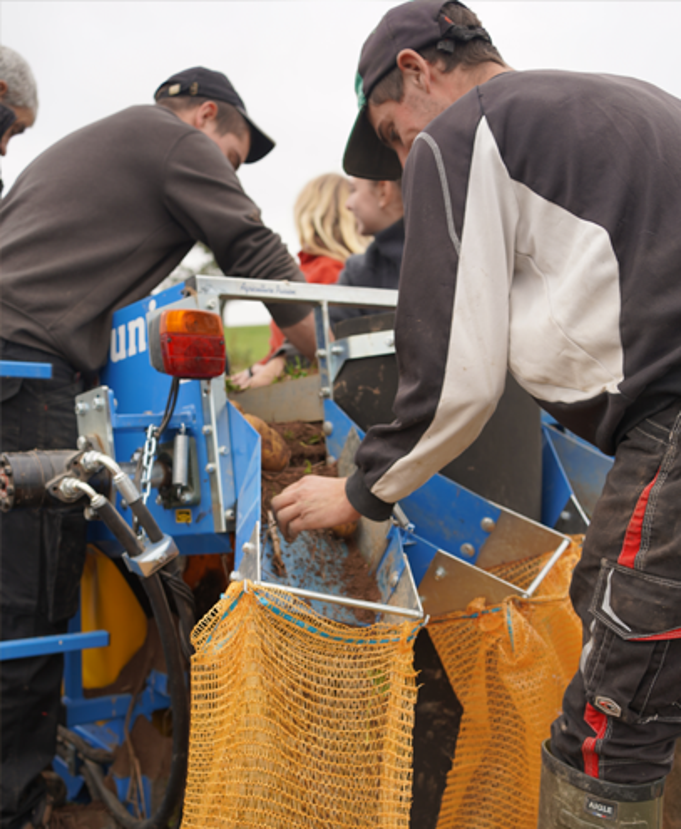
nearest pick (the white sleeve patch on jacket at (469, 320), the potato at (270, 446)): The white sleeve patch on jacket
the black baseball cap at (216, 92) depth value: 266cm
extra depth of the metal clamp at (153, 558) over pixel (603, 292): 27cm
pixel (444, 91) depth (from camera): 183cm
